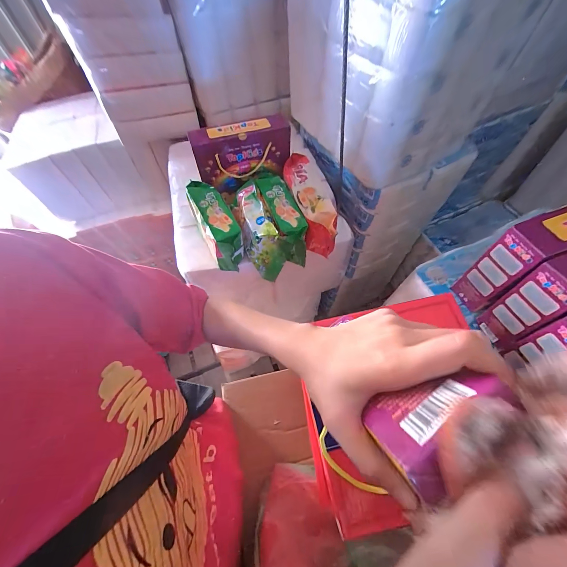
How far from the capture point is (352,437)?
0.160 m

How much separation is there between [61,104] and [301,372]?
137.4 centimetres

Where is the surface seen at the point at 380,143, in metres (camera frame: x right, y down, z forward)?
(0.237, -0.341, 0.658)

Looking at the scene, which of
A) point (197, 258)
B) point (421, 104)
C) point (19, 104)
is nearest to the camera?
point (421, 104)

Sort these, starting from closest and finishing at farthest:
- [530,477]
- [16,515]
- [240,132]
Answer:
[530,477], [16,515], [240,132]

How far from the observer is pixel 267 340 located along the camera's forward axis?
0.252 m

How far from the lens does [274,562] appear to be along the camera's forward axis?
40.9 centimetres

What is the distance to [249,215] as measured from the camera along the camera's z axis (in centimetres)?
65.3

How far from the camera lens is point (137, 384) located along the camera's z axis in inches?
9.54

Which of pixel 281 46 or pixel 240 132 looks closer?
pixel 240 132

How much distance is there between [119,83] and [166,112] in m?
0.137

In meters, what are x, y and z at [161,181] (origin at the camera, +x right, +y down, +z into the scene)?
(-0.489, -0.411, 1.082)

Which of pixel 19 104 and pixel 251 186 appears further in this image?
pixel 19 104

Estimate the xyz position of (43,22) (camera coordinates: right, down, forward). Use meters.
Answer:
(-1.143, -1.245, 1.286)

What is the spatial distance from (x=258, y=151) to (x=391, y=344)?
64.9 centimetres

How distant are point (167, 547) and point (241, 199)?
2.078 ft

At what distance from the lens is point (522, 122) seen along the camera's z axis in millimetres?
990

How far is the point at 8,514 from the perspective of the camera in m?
0.143

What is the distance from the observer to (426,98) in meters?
0.566

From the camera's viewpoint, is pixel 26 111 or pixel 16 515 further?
pixel 26 111

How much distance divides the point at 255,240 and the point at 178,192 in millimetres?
350

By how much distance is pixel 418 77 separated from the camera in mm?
518

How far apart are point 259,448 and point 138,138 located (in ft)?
3.320
